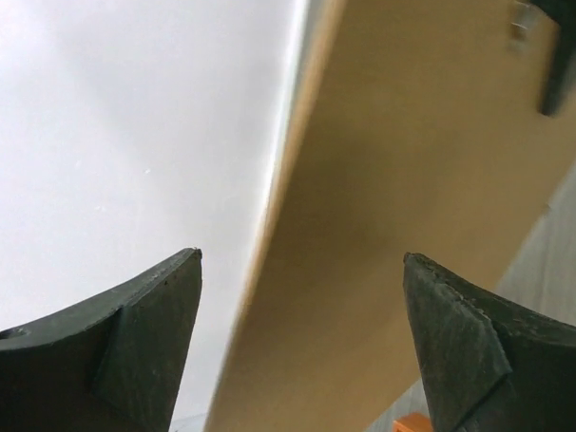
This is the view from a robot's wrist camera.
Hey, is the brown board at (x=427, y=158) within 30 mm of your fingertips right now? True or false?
false

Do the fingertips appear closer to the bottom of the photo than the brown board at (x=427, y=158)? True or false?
true

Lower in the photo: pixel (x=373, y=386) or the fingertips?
pixel (x=373, y=386)

